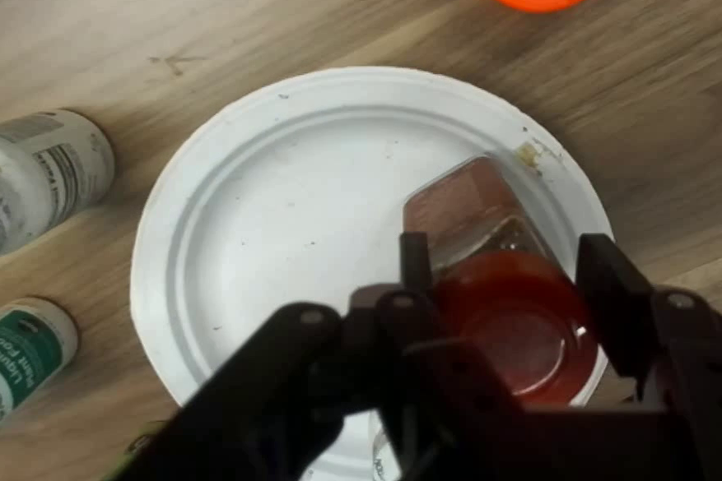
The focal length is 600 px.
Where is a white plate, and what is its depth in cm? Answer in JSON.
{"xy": [271, 227], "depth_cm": 27.9}
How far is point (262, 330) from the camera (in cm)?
11.5
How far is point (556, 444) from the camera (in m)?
0.085
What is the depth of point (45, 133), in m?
0.240
